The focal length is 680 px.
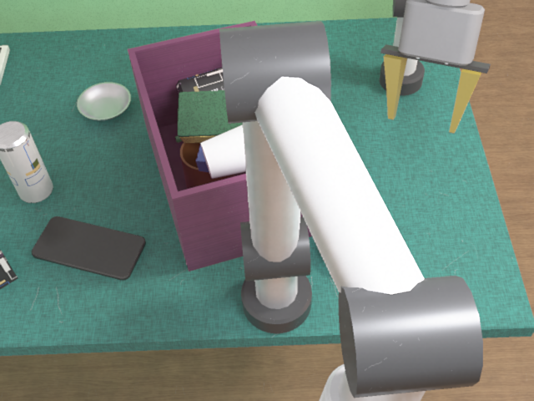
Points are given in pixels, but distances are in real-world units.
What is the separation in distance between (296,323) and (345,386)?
425 mm

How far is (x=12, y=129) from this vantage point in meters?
0.972

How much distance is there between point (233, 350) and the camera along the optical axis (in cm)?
161.6

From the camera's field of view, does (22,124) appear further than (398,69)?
Yes

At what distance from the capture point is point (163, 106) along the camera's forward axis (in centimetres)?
111.4

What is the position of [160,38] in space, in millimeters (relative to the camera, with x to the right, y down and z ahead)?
(-203, -310, 1296)

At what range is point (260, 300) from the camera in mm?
895

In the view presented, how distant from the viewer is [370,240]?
450 mm

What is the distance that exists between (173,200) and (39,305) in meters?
0.269

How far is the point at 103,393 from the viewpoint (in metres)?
1.560

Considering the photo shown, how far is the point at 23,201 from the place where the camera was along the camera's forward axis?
106.2cm

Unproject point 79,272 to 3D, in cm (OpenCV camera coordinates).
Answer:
(-27.0, 10.4, 97.9)

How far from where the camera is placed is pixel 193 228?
900 mm

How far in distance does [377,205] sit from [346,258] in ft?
0.146

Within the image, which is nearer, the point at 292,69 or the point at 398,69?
the point at 292,69

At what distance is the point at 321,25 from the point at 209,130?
477 mm

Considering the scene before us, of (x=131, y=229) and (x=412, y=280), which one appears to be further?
(x=131, y=229)

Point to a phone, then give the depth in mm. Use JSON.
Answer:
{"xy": [89, 247], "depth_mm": 995}
